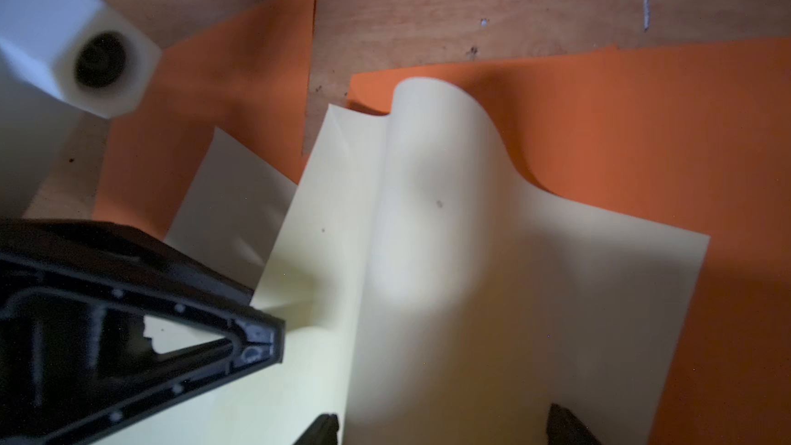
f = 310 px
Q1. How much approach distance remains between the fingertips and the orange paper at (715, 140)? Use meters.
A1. Still 0.04 meters.

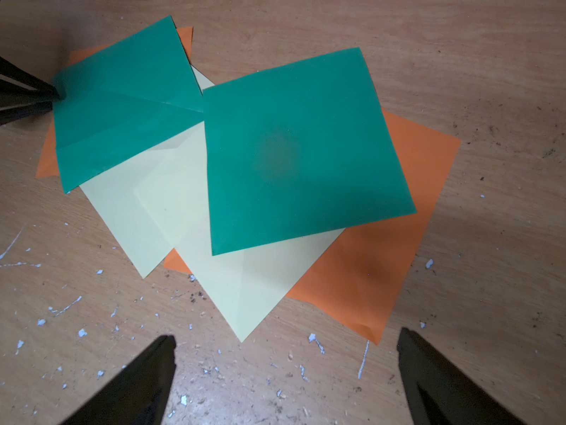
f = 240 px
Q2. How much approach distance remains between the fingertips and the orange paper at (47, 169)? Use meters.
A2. Still 0.21 meters.

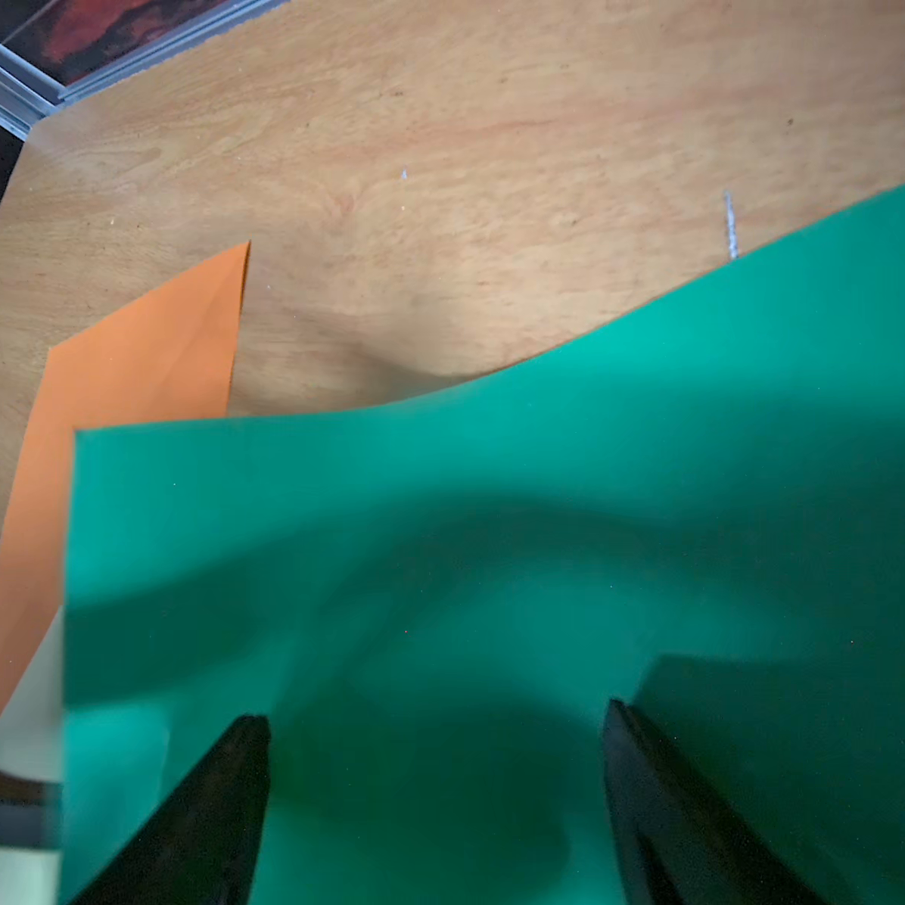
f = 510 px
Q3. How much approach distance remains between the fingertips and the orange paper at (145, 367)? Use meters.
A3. Still 0.17 meters.

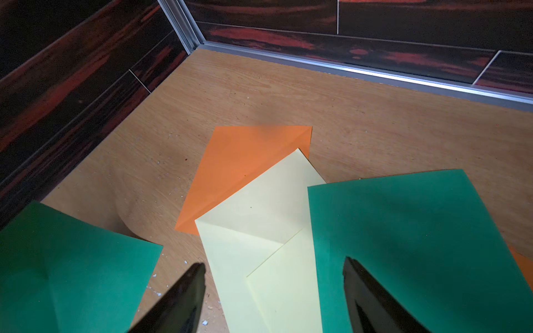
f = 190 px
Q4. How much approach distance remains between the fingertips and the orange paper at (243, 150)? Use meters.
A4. Still 0.24 meters.

